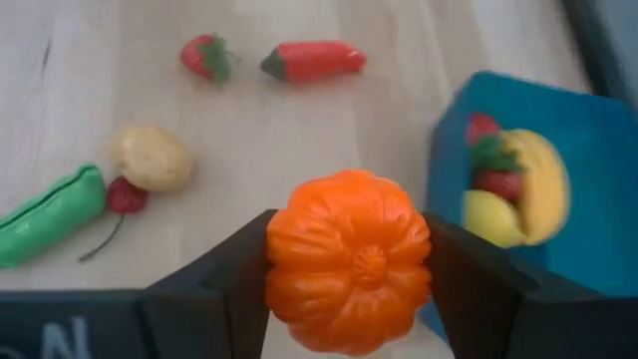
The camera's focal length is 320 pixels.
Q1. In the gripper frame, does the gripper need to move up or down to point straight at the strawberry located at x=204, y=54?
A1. up

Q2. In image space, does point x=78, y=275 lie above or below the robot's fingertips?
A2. below

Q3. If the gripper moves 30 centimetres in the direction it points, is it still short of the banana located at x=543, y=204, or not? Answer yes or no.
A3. no

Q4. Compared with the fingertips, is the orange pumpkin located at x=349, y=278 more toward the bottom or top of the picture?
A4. bottom

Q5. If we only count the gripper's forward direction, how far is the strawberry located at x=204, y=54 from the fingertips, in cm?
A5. approx. 16.3 centimetres

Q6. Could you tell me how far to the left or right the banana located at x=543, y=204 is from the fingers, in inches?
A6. 6.3 inches to the right

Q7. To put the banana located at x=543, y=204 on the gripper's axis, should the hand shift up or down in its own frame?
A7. down

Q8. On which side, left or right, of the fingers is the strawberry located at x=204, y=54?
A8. left

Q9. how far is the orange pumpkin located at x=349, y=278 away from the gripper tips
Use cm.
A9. approx. 2.8 centimetres

